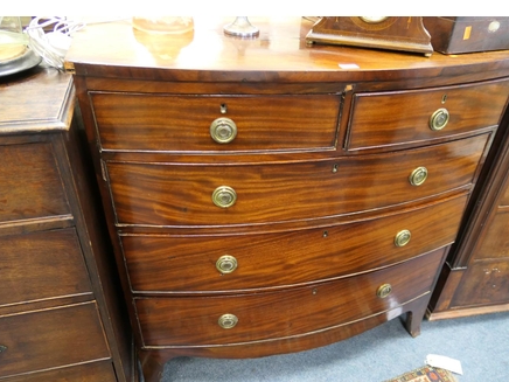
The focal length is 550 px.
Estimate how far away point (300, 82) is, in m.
1.250
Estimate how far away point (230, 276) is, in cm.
155.4
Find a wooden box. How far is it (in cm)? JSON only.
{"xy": [475, 33], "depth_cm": 140.4}
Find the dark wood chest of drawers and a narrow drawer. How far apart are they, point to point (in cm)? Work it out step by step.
Dark wood chest of drawers: at (278, 180), depth ≈ 139.4 cm
Narrow drawer: at (286, 185), depth ≈ 140.9 cm
Offset across the image ≈ 2.4 cm
Depth offset = 140.9 − 139.4 = 1.5 cm
Distance = √(offset across the image² + depth offset²) = √(2.4² + 1.5²) = 2.8 cm
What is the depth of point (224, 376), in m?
1.980
